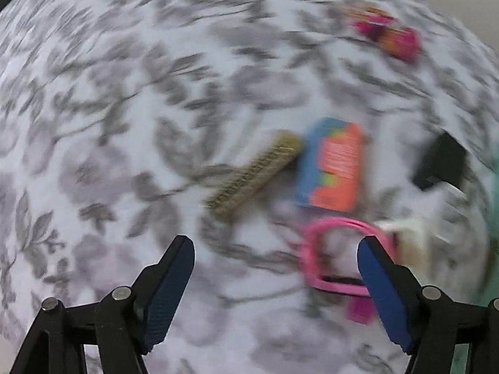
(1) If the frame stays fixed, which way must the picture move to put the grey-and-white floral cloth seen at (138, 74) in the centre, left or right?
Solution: right
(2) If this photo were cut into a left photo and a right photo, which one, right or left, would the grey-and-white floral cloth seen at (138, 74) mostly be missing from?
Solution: right
